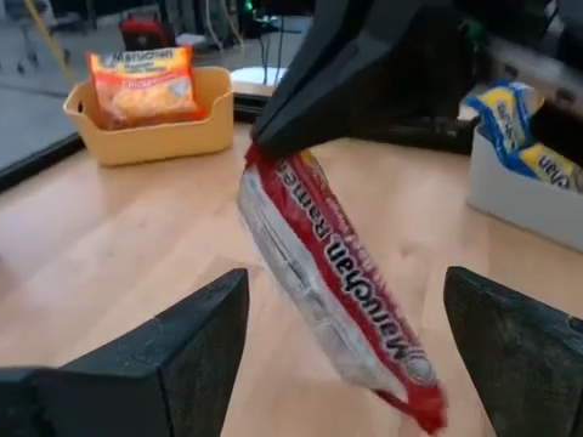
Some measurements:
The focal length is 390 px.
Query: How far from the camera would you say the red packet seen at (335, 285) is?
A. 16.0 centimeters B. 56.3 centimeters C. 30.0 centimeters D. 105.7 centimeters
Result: A
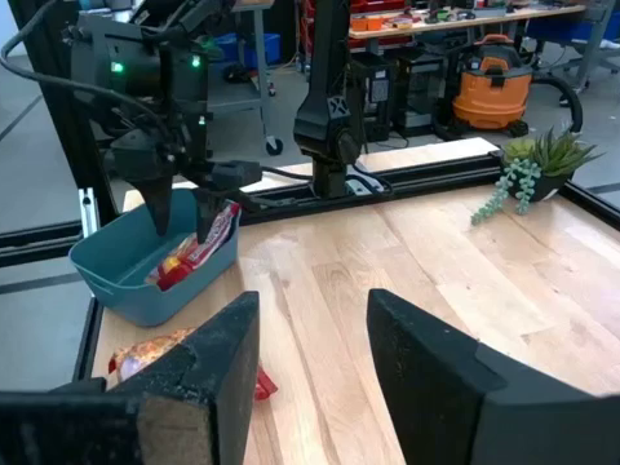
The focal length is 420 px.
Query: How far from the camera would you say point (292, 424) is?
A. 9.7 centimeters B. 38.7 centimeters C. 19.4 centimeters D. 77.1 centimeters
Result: B
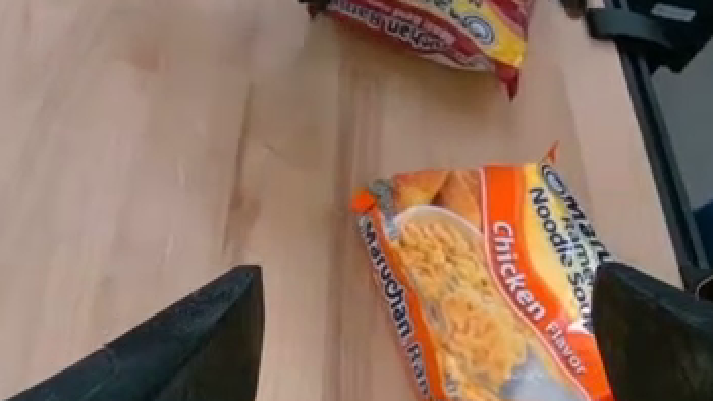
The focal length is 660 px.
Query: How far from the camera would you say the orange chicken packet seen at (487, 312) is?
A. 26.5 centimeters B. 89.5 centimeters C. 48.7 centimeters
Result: A
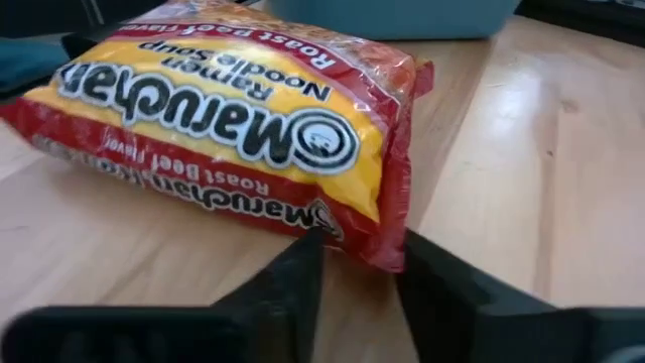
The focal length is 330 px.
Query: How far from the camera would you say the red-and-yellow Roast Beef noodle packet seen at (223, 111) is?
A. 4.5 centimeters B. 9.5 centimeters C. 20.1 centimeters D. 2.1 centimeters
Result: B
